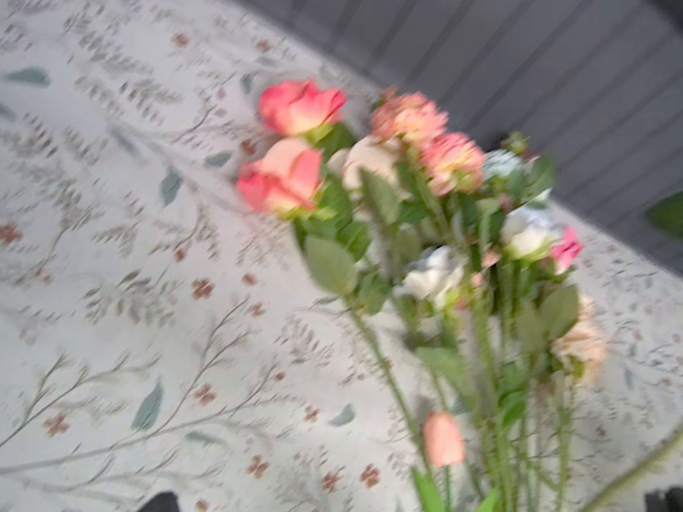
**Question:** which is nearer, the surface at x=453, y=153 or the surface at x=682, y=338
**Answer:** the surface at x=453, y=153

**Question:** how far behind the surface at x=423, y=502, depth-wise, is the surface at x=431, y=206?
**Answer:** 3.6 inches

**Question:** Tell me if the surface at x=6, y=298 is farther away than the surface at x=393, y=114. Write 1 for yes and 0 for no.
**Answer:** 0

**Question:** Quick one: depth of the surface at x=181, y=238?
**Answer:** 16.5 inches

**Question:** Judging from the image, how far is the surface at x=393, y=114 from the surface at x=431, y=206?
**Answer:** 3.8 inches

